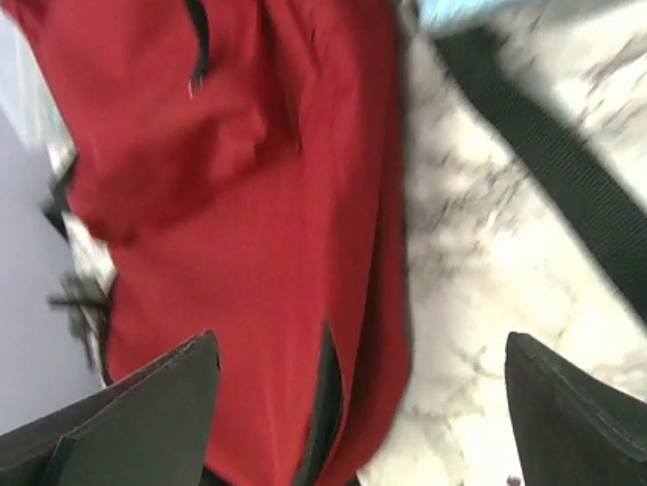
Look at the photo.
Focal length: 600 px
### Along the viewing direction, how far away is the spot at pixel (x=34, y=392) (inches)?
Around 31.0 inches.

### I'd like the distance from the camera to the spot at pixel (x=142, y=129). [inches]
13.0 inches, roughly.

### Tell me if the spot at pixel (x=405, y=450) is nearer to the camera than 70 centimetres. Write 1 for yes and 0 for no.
1

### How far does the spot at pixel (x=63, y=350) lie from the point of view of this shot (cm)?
Roughly 80.4 centimetres.

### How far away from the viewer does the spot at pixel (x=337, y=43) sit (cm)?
Around 22.7 centimetres.

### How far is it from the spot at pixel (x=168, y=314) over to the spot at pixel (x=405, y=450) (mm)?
That's roughly 194 millimetres.

